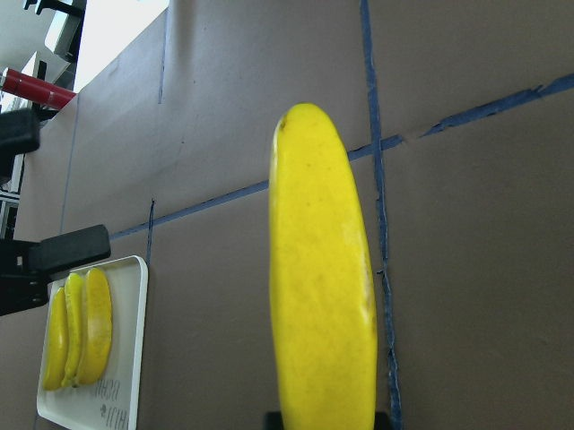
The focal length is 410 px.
**Compare the depth of point [324, 233] and point [502, 202]. Which is farther?
(1) point [502, 202]
(2) point [324, 233]**
1

**depth of point [275, 315]
(1) 123 mm
(2) 73 mm**
1

**How much more distant than point [344, 243] is point [259, 55]?
(1) 191 mm
(2) 397 mm
(3) 276 mm
(4) 133 mm**
2

